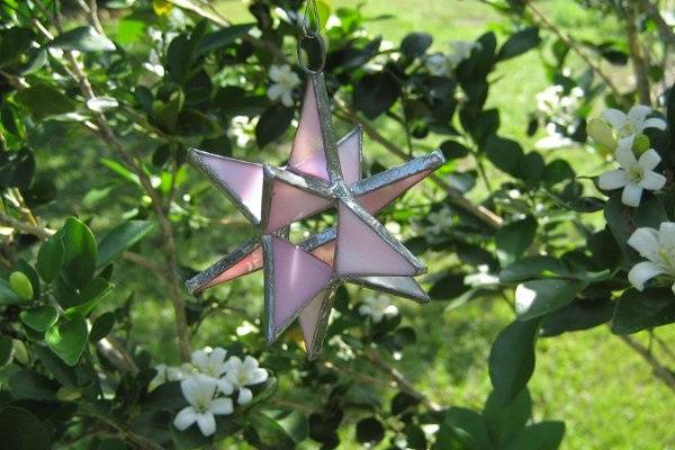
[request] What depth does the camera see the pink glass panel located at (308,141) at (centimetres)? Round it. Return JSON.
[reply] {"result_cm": 62}
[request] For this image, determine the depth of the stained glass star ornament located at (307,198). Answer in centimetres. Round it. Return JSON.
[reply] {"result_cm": 59}
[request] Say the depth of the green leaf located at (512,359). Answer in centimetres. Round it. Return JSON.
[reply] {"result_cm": 67}
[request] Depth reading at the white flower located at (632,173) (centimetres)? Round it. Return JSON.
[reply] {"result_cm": 66}
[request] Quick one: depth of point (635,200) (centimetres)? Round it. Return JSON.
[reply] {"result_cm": 66}
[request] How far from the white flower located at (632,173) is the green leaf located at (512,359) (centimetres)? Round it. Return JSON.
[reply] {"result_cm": 10}
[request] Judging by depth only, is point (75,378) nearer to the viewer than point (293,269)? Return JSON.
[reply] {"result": false}
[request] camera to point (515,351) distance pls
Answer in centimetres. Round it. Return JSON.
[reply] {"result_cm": 67}
